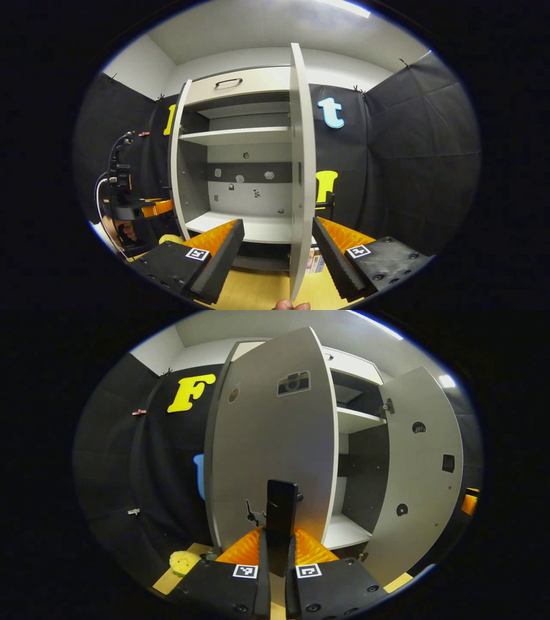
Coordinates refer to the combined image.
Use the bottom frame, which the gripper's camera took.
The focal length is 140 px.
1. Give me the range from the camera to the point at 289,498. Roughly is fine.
Somewhere near 11 centimeters.
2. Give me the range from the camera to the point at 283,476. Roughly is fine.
Somewhere near 16 centimeters.
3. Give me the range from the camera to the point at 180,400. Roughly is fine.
Somewhere near 60 centimeters.
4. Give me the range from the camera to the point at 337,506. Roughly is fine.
Somewhere near 62 centimeters.
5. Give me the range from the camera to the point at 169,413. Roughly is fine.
Somewhere near 60 centimeters.
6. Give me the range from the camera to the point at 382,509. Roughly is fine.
Somewhere near 31 centimeters.
